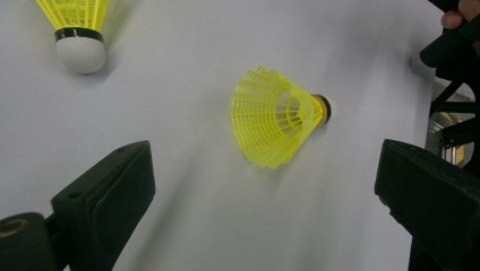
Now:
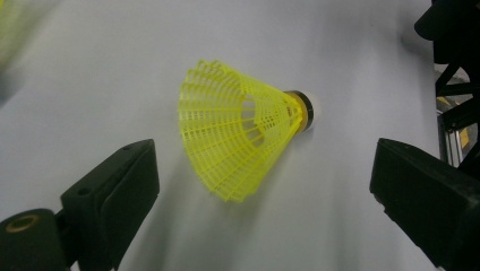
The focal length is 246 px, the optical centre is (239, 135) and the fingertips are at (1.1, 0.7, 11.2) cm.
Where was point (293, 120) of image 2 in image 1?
[316, 117]
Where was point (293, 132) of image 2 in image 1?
[314, 126]
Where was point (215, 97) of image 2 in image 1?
[260, 92]
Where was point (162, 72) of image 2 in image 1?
[218, 67]
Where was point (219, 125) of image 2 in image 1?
[259, 113]
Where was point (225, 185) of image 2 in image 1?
[261, 157]
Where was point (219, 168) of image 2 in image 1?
[256, 145]
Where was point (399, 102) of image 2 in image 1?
[398, 113]
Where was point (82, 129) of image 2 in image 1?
[158, 103]
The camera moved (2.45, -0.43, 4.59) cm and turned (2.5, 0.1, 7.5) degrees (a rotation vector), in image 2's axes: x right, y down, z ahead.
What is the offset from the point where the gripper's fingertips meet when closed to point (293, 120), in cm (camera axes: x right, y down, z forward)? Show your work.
Same point in image 1: (316, 117)
Lens distortion: small
Corrected for the turn = (316, 117) rotated by (-2.5, -0.1, -7.5) degrees = (313, 118)
Parallax in x = 313 - 293 = 20 px
Pixels from centre = 313 - 239 = 74 px
Depth = (focal length * move right - pixels from centre * move ahead) / parallax = (246 * 2.45 - 74 * 4.59) / 20 = (602.7 - 339.66) / 20 = 263.04 / 20 = 13.2 cm
Right of the camera = (x - centre x) * depth / focal length = (293 - 239) * 13.2 / 246 = 2.9 cm
Down from the camera = (y - centre y) * depth / focal length = (120 - 135) * 13.2 / 246 = -0.8 cm
From the fingertips = (right, down, depth) - fingertips = (2.9, -0.8, 13.2) - (1.1, 0.7, 11.2) = (1.8, -1.5, 2.0) cm
Between the fingers? no
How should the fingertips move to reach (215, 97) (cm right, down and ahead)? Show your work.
Same point in image 1: (260, 92)
Lens distortion: small
Corrected for the turn = (260, 92) rotated by (-2.5, -0.1, -7.5) degrees = (254, 101)
Parallax in x = 254 - 215 = 39 px
Pixels from centre = 254 - 239 = 15 px
Depth = (focal length * move right - pixels from centre * move ahead) / parallax = (246 * 2.45 - 15 * 4.59) / 39 = (602.7 - 68.85) / 39 = 533.85 / 39 = 13.7 cm
Right of the camera = (x - centre x) * depth / focal length = (215 - 239) * 13.7 / 246 = -1.3 cm
Down from the camera = (y - centre y) * depth / focal length = (97 - 135) * 13.7 / 246 = -2.1 cm
From the fingertips = (right, down, depth) - fingertips = (-1.3, -2.1, 13.7) - (1.1, 0.7, 11.2) = (-2.4, -2.8, 2.5) cm
Between the fingers? no
